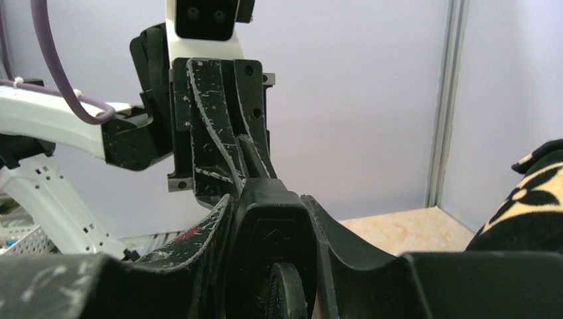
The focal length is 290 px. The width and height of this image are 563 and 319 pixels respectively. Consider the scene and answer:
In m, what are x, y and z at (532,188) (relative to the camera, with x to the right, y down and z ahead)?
(0.367, 0.039, 0.415)

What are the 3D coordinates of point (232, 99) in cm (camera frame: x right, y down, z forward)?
(-3.5, -4.3, 20.0)

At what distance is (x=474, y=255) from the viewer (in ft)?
0.114

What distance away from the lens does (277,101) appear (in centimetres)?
70.3

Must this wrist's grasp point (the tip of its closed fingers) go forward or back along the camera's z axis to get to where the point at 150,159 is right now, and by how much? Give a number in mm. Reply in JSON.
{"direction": "forward", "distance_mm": 148}

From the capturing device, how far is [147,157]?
0.296 metres

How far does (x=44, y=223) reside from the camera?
400 mm

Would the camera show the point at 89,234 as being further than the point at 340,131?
No

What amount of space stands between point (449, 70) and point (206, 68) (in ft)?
2.431

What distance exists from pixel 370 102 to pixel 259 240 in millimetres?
718

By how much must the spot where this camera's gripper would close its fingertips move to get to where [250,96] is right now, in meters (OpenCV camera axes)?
(-0.017, -0.065, 0.049)

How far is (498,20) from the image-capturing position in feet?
2.008

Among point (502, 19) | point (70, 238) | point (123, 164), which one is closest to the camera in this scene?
point (123, 164)

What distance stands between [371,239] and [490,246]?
303 mm

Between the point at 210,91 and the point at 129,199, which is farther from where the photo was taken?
the point at 129,199

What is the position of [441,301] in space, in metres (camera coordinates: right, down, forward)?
(0.017, 0.015, 0.031)

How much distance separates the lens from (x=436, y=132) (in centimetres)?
79.4

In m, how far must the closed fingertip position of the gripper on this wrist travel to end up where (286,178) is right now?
0.630

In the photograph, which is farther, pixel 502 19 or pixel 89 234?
pixel 502 19

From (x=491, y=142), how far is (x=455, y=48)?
24.9 centimetres

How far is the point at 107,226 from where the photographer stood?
0.746 metres

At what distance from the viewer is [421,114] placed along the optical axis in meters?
0.777

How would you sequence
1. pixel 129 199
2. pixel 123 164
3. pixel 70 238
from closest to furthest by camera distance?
pixel 123 164, pixel 70 238, pixel 129 199

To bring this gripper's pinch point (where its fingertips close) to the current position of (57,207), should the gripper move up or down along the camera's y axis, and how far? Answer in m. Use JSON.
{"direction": "down", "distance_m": 0.044}

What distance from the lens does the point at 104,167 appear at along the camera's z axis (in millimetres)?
691

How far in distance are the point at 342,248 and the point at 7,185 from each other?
1.589ft

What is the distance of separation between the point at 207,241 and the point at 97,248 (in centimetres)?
43.3
